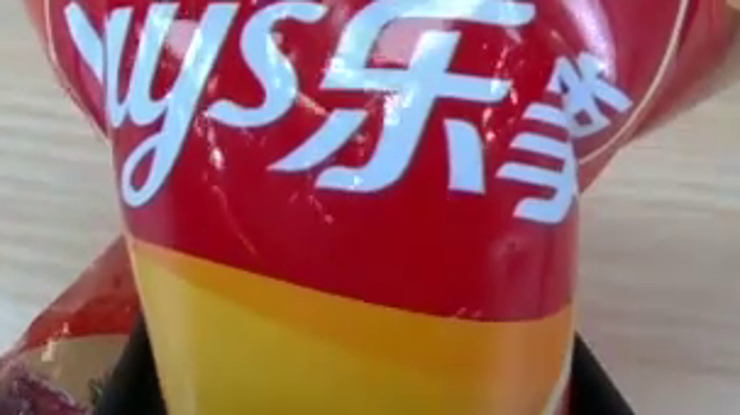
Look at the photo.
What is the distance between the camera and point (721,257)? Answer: approx. 21.9 centimetres
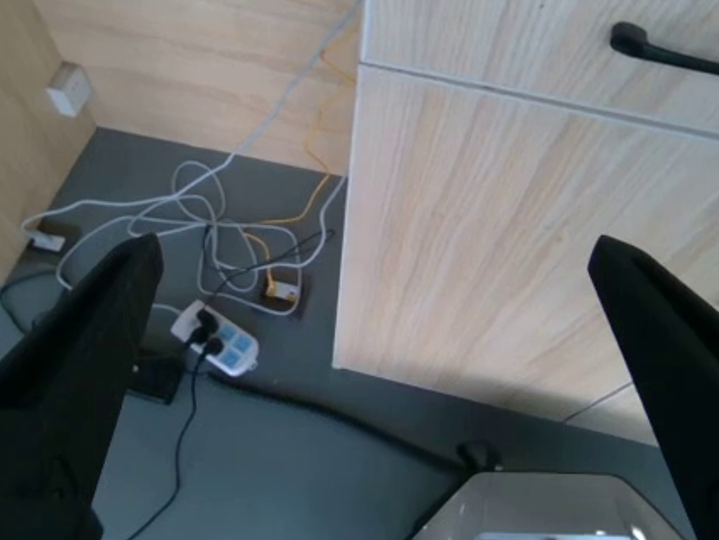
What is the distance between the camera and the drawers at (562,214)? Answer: approx. 52.9 centimetres
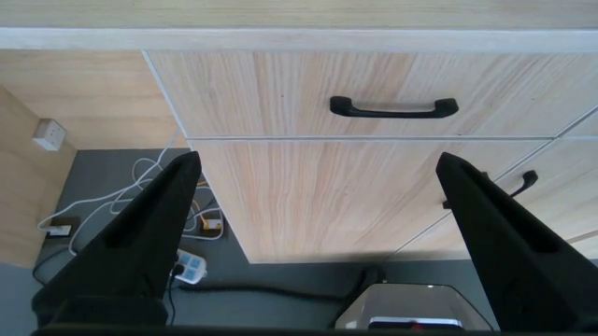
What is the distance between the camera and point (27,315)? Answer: approx. 90.1 centimetres
